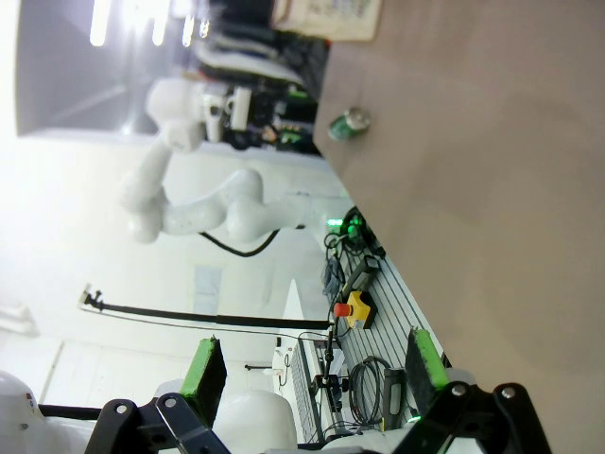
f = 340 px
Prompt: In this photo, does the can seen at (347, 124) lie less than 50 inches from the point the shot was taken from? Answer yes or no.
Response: yes

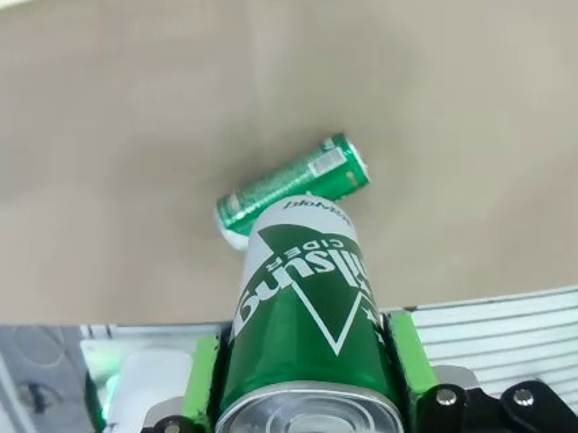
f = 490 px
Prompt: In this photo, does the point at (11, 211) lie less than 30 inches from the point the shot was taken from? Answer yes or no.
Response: yes

